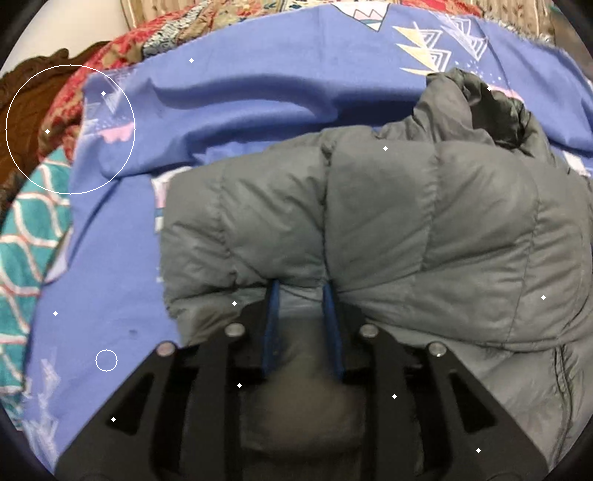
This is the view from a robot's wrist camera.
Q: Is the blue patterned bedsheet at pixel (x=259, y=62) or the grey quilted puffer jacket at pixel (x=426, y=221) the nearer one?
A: the grey quilted puffer jacket
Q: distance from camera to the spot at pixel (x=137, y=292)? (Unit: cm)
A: approximately 15.1 centimeters
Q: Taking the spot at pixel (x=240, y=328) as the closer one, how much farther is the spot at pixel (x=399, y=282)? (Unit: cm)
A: approximately 2.1 centimeters
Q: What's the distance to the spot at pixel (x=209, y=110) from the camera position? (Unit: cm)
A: approximately 22.4 centimeters
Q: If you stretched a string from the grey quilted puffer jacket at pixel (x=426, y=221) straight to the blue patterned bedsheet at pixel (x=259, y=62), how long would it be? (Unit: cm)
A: approximately 23.8 centimeters
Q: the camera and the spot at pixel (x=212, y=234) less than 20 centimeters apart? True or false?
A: true
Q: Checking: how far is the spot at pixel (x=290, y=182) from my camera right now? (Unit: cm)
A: approximately 9.6 centimeters
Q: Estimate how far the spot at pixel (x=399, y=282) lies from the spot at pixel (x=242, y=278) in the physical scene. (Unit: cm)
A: approximately 7.3 centimeters
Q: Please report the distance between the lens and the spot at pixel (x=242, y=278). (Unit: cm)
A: approximately 10.6 centimeters
